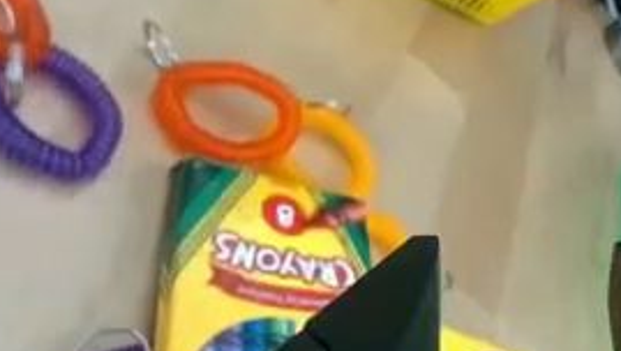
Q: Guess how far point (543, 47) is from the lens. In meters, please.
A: 0.543
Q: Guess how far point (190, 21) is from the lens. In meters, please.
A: 0.332
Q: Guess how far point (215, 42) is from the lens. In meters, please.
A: 0.333
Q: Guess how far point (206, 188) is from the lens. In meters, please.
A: 0.268
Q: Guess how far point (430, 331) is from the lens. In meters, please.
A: 0.088
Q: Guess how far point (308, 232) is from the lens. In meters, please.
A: 0.273
